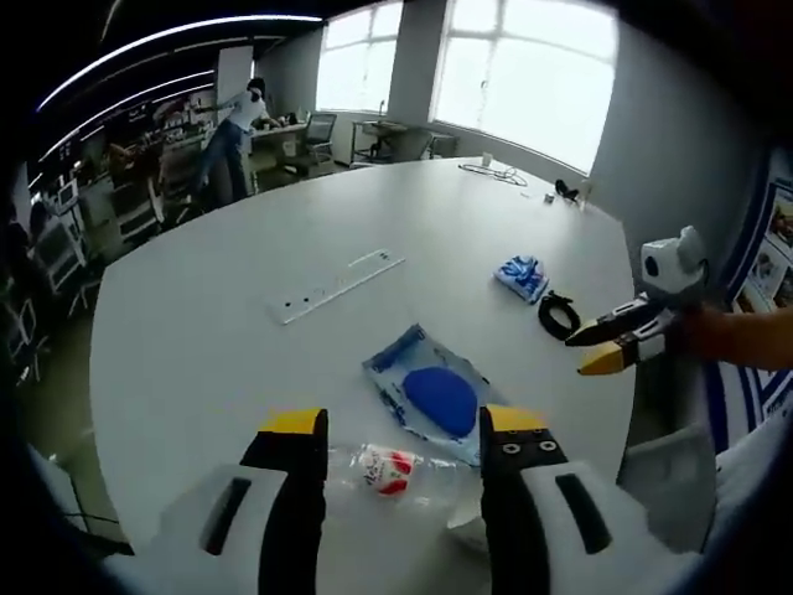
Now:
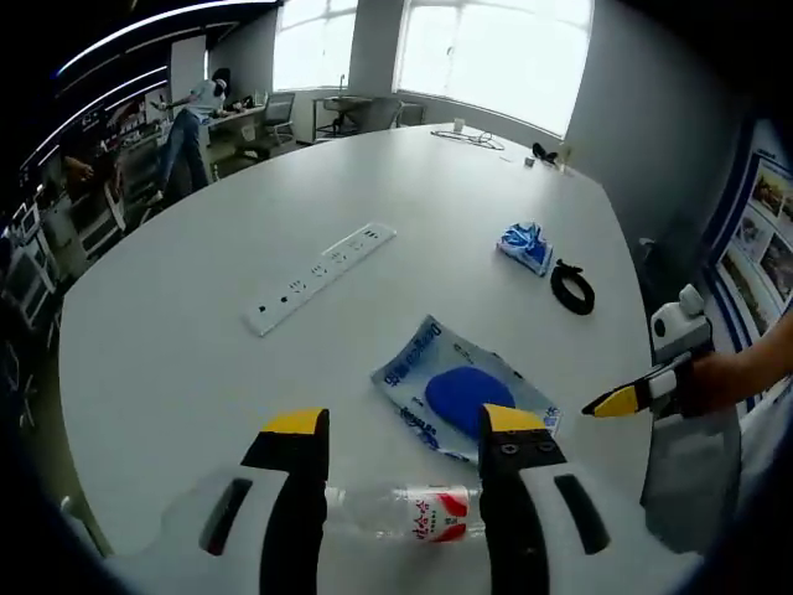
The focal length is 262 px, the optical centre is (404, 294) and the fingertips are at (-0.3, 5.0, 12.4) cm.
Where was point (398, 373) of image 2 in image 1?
[384, 363]
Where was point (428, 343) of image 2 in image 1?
[411, 345]
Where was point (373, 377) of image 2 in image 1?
[364, 363]
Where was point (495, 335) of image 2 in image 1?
[473, 347]
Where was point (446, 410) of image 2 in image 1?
[417, 398]
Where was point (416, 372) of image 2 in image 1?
[399, 365]
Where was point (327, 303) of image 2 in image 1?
[341, 307]
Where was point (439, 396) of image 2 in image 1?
[413, 386]
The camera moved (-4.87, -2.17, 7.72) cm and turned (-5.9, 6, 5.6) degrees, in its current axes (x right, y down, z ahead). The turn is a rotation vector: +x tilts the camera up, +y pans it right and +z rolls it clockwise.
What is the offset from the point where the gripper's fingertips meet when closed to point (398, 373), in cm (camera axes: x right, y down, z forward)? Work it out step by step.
Same point in image 1: (384, 363)
Lens distortion: small
Without the rotation = (384, 363) rotated by (5.9, -6, -5.6) degrees = (362, 338)
Disparity in x = 362 - 398 = -36 px
Pixels from centre = 362 - 404 = -42 px
Depth = (focal length · move right - pixels from centre · move ahead) / disparity = (262 · (-4.87) - (-42) · 7.72) / (-36) = (-1275.94 - (-324.24)) / (-36) = -951.7 / (-36) = 26.4 cm
Right of the camera ≈ -0.6 cm
Down from the camera ≈ 8.2 cm
Offset = (right, down, depth) - fingertips = (-0.6, 8.2, 26.4) - (-0.3, 5.0, 12.4) = (-0.3, 3.2, 14.0) cm
Between the fingers? no
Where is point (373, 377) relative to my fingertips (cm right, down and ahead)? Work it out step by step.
Same point in image 1: (364, 363)
Lens distortion: small
Without the rotation = (364, 363) rotated by (5.9, -6, -5.6) degrees = (342, 341)
Disparity in y = 341 - 377 = -36 px
Pixels from centre = 341 - 294 = 47 px
Depth = (focal length · move down - pixels from centre · move ahead) / disparity = (262 · (-2.17) - 47 · 7.72) / (-36) = (-568.54 - 362.84) / (-36) = -931.38 / (-36) = 25.9 cm
Right of the camera ≈ -3.2 cm
Down from the camera ≈ 8.6 cm
Offset = (right, down, depth) - fingertips = (-3.2, 8.6, 25.9) - (-0.3, 5.0, 12.4) = (-2.9, 3.6, 13.5) cm
Between the fingers? no
